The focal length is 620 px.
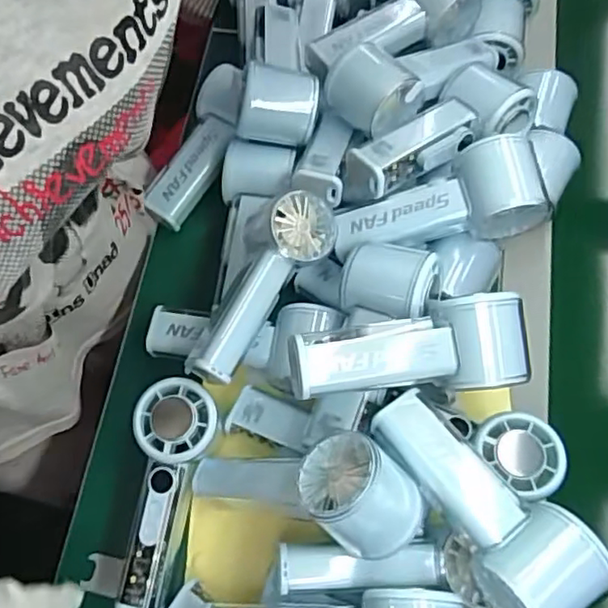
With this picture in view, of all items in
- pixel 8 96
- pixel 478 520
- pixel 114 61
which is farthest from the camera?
pixel 478 520

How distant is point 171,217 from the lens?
1.722 ft

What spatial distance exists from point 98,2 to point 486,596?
14.48 inches

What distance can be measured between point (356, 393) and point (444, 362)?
6.2 cm

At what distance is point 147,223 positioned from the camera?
559mm

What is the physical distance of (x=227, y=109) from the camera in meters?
0.539

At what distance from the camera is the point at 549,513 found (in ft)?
1.197

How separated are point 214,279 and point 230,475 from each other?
0.155 m

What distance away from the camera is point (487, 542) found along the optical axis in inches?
14.10

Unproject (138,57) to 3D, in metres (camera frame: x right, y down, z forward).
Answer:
(-0.066, -0.097, 0.244)

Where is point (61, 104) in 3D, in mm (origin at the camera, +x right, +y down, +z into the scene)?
(-90, -73, 227)

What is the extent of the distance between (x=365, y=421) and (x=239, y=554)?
0.432ft

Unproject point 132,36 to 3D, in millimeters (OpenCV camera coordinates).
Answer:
(-67, -103, 238)

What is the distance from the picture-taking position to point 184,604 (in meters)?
0.407

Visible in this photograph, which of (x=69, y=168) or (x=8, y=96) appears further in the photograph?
(x=69, y=168)

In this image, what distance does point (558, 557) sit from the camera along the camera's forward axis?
355mm

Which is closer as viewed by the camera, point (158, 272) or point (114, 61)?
point (114, 61)

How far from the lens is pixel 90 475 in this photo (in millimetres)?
470

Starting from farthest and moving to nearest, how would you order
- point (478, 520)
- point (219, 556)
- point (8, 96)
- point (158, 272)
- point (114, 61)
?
point (158, 272) > point (219, 556) > point (478, 520) > point (114, 61) > point (8, 96)

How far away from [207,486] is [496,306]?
0.777 feet

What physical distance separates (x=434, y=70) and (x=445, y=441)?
0.302 metres

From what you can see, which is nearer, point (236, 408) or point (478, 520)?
point (478, 520)

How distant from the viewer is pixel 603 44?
1475mm
